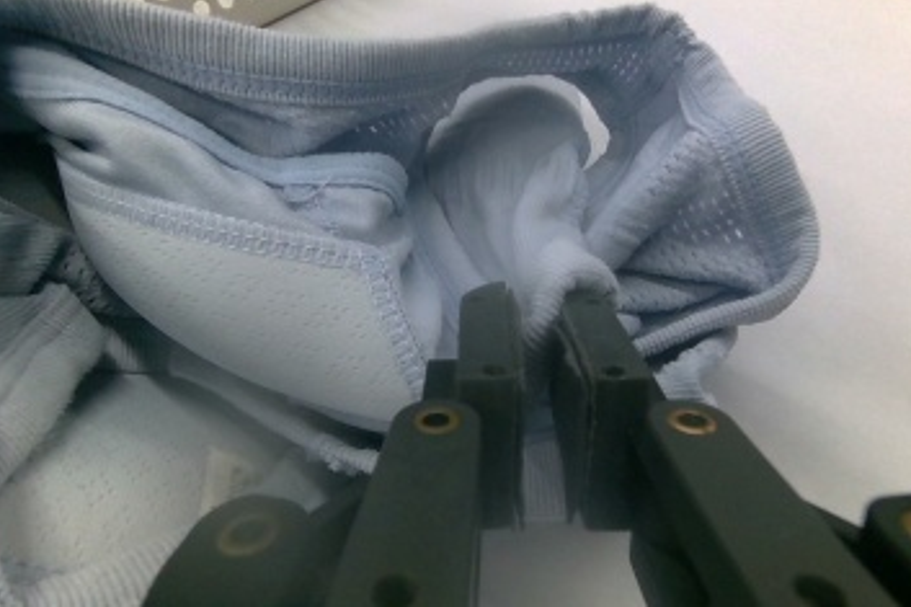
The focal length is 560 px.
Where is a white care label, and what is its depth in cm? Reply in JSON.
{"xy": [230, 476], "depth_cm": 14.4}
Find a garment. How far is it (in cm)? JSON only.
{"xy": [230, 207], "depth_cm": 10.9}
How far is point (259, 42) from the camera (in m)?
0.099
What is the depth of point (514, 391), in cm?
7.9
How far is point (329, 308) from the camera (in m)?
0.102
